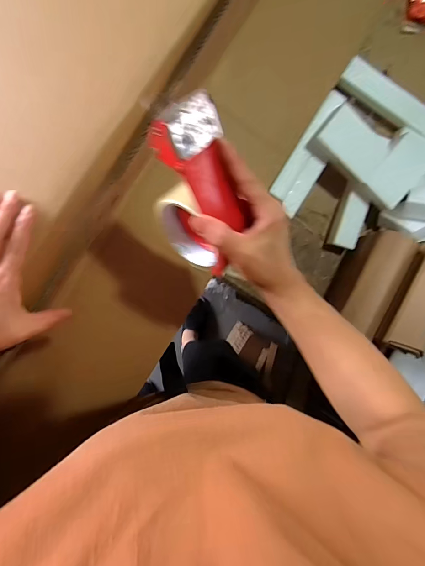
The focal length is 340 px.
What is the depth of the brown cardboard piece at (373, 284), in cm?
58.4
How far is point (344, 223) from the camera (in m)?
0.588
